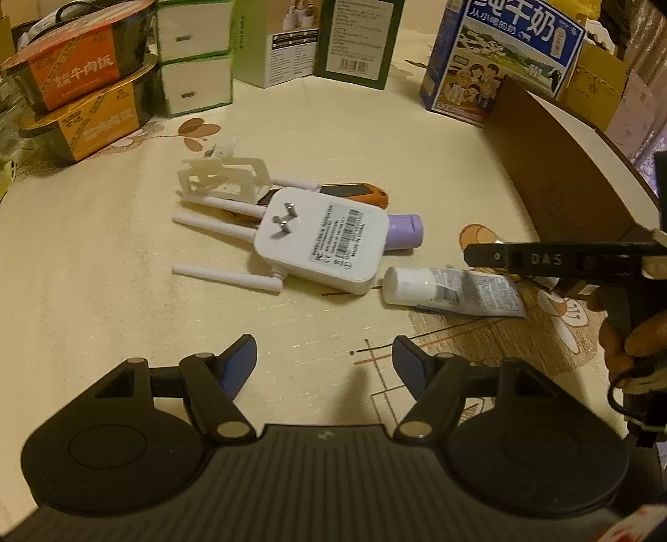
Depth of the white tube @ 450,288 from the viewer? about 8.8 inches
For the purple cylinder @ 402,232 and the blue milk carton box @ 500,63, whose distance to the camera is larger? the blue milk carton box
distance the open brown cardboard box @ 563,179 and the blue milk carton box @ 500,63 about 9.8 inches
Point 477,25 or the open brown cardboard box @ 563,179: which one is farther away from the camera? point 477,25
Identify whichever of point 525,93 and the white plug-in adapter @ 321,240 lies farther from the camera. point 525,93
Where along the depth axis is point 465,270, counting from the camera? about 10.3 inches
